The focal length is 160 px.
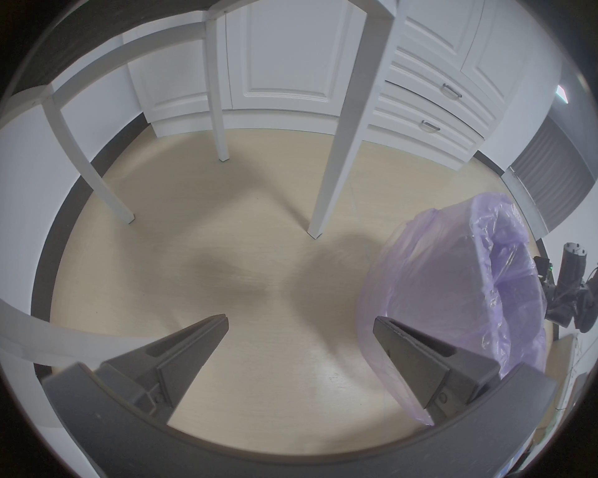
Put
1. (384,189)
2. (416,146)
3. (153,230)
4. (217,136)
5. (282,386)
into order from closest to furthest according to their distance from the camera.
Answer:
(282,386)
(153,230)
(217,136)
(384,189)
(416,146)

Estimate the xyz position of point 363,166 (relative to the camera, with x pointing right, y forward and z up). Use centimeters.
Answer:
(22.7, 50.5, 25.5)

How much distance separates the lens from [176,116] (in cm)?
44.5

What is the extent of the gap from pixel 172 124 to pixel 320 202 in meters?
0.73

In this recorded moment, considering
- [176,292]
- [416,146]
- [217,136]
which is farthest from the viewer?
[416,146]

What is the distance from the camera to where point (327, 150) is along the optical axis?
0.53 metres

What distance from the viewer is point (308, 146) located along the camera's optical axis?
1.716 ft

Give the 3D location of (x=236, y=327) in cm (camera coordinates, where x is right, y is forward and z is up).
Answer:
(-10.6, 24.6, -15.1)

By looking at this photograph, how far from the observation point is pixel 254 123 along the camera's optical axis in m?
0.54

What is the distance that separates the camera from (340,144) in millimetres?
164

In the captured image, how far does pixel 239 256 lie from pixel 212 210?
141mm

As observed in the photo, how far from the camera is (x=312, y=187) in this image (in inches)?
16.52

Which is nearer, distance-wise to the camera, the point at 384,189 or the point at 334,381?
the point at 334,381

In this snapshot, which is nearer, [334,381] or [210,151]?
[334,381]

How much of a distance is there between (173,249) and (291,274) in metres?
0.26

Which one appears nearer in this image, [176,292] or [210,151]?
[176,292]

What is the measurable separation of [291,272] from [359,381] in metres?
0.24

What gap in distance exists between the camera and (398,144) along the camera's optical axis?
23.59 inches

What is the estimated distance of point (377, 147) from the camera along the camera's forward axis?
59.3cm

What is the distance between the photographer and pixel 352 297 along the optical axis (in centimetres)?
29.2

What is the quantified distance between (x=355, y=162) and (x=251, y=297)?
0.52 meters

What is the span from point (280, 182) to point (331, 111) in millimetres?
370

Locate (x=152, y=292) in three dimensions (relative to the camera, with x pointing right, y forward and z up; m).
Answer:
(-0.294, 0.247, -0.108)
